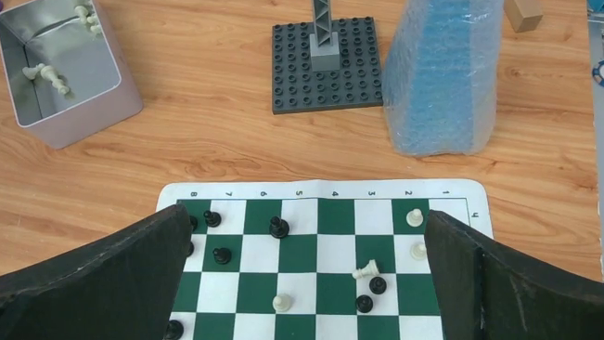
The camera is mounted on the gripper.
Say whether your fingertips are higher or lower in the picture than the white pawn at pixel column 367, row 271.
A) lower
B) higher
B) higher

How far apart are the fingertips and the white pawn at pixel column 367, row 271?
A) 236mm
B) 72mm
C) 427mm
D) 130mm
A) 236mm

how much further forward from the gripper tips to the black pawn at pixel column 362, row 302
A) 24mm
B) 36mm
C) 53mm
C) 53mm

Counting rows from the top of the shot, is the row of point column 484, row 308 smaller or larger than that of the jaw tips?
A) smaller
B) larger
B) larger

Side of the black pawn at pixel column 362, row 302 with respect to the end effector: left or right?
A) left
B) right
B) right

